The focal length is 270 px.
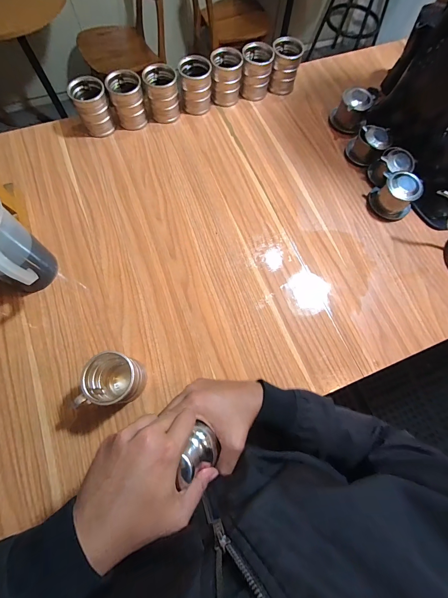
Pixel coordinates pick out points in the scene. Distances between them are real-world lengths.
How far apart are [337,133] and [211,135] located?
0.32 metres

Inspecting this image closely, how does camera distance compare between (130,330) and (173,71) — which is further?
(173,71)

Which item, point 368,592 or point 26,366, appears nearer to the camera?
point 368,592

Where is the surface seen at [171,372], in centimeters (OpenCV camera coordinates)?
(-9.4, 13.0, 47.8)

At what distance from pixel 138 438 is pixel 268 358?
289 millimetres

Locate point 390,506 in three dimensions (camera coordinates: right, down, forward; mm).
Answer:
(130, 161, 209)

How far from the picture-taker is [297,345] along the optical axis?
0.50 meters

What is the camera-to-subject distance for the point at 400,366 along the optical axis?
1.54m

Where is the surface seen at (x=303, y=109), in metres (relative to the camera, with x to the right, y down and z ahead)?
(0.212, -0.504, 0.713)

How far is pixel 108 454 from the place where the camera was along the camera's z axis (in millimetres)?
253

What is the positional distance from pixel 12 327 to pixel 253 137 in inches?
26.37

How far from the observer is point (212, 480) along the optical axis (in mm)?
298

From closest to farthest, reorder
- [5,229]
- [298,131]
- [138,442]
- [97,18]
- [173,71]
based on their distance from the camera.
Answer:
[138,442] → [5,229] → [173,71] → [298,131] → [97,18]

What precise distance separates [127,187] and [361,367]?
2.008 feet

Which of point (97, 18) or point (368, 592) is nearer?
point (368, 592)

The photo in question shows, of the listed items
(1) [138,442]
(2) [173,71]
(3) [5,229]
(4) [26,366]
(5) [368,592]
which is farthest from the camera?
(2) [173,71]

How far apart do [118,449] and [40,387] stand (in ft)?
0.99

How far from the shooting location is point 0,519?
1.309 ft

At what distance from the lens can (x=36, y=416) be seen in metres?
0.45

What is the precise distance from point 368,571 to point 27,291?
1.997 ft

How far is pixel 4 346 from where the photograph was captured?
1.579 feet

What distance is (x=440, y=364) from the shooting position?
1.58 m

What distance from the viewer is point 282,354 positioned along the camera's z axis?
496 millimetres
